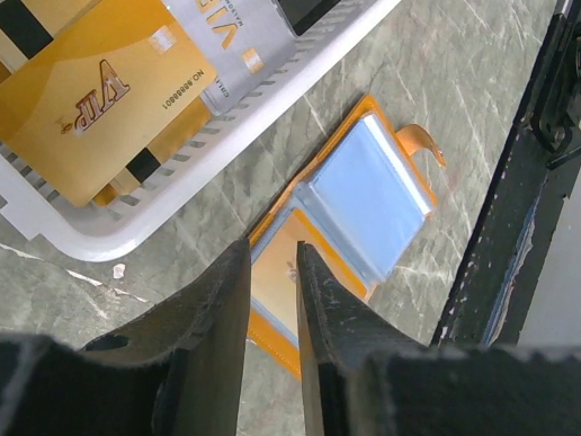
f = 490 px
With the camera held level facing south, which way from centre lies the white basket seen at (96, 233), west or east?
east

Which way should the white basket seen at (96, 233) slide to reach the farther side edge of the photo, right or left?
right

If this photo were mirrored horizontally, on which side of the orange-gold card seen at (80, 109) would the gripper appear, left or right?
left

